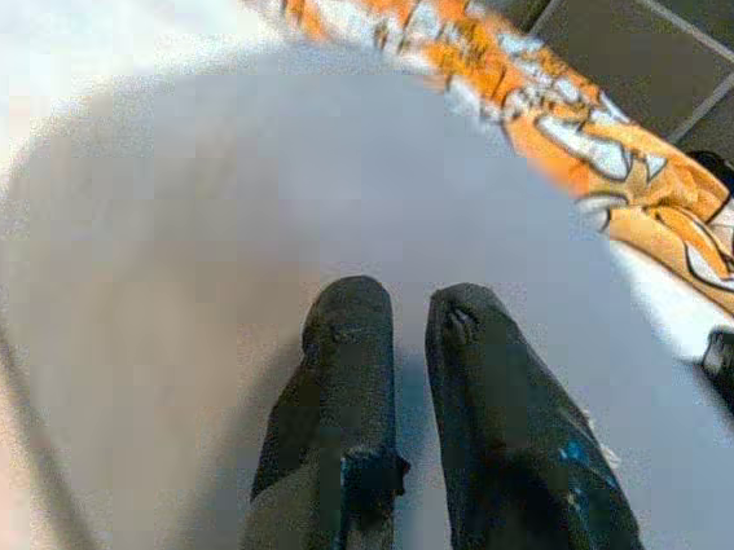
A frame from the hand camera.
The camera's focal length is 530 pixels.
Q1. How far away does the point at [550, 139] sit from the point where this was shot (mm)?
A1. 663 millimeters

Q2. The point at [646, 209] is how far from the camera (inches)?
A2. 27.5 inches

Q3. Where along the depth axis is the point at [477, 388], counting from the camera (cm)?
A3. 7.0 centimeters

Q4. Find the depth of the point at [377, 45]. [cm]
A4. 70.7 centimeters

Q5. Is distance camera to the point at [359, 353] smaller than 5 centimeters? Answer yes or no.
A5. no

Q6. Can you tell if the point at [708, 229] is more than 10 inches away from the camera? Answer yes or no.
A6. yes

